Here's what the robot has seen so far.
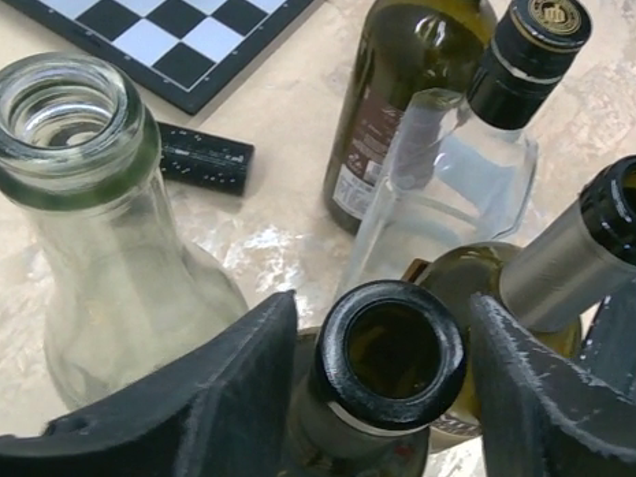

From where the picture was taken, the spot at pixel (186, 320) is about 20 centimetres away.
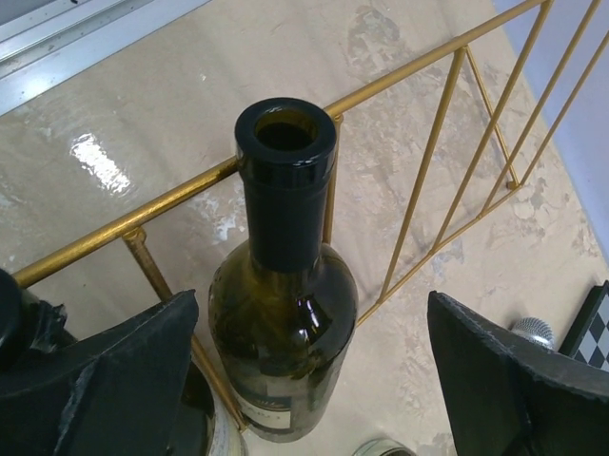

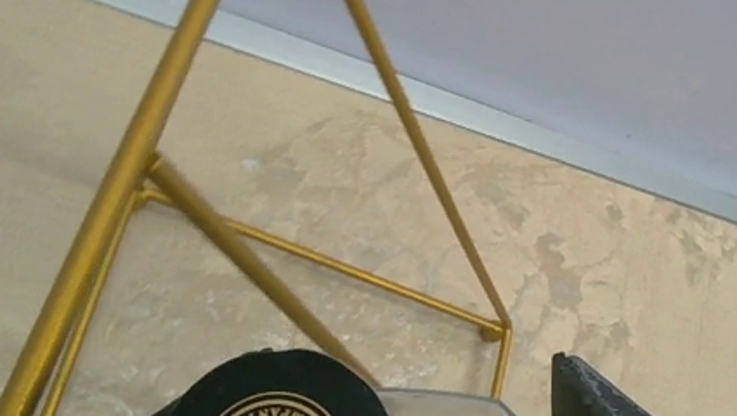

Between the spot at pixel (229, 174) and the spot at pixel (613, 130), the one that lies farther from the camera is the spot at pixel (613, 130).
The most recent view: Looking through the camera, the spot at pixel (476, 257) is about 40 centimetres away.
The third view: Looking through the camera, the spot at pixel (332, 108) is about 41 centimetres away.
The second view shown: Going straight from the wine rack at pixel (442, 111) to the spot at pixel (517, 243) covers 38 centimetres.
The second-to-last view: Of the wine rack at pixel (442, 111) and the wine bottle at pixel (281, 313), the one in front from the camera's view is the wine bottle.
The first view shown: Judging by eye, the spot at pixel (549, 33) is 18 centimetres from the camera.
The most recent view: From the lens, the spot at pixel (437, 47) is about 44 centimetres away.
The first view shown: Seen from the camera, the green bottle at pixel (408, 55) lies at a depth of 28 centimetres.
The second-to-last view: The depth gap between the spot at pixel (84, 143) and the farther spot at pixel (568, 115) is 25 centimetres.
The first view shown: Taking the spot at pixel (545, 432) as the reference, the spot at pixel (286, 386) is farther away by 7 centimetres.
